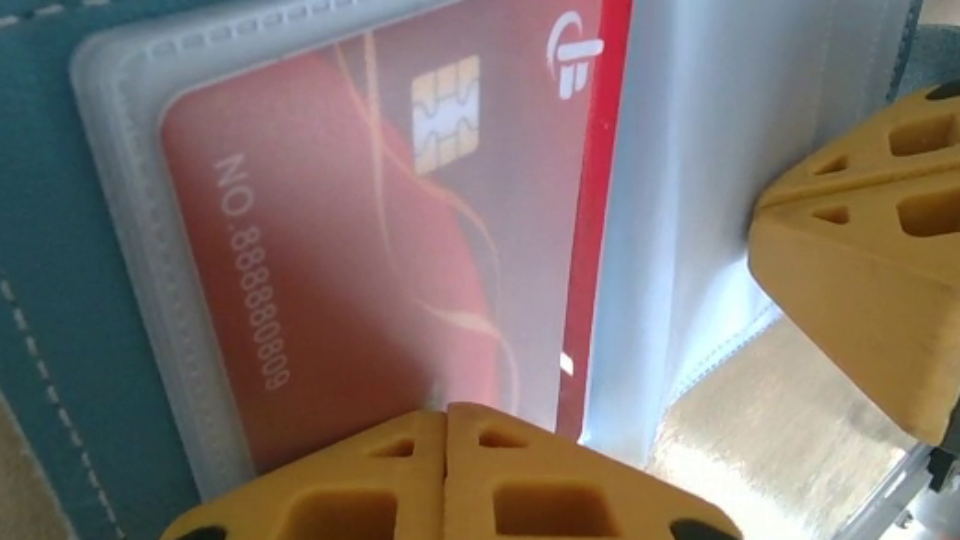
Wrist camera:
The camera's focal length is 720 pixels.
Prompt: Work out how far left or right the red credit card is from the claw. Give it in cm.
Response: Left 0.5 centimeters

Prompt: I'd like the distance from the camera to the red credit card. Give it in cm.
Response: ~7.4 centimeters

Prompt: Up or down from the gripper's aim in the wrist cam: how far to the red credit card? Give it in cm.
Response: Up 3.8 centimeters

